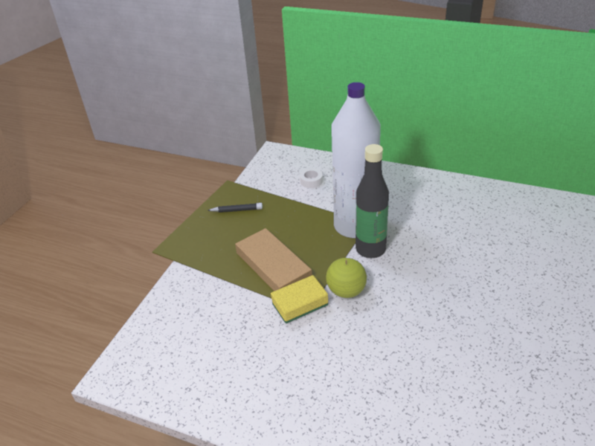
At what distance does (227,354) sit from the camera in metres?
0.981

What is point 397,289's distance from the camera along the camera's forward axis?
3.506ft

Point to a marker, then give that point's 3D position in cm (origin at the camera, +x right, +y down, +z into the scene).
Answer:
[237,207], at (-12.8, -3.3, 125.5)

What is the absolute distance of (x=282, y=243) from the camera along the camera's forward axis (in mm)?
1178

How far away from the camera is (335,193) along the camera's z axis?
1136 mm

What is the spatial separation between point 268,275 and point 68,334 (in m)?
1.040

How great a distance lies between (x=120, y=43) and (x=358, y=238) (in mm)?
1612

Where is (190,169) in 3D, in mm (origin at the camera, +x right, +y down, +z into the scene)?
(-452, -229, 2493)

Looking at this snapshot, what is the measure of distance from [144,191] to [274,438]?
170.0 centimetres

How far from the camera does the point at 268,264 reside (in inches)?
43.10

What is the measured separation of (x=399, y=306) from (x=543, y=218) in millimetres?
386

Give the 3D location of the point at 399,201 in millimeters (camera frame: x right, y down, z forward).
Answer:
(218, -45, 1261)

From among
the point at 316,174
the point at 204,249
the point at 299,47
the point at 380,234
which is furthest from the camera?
the point at 299,47

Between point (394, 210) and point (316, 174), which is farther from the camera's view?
point (316, 174)

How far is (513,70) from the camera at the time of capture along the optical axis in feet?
4.328

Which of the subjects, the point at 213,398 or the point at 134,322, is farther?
the point at 134,322

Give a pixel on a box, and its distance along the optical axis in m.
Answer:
[272,260], 1.103 m

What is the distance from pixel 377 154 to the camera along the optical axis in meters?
0.998

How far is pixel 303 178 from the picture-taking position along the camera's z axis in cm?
131.4
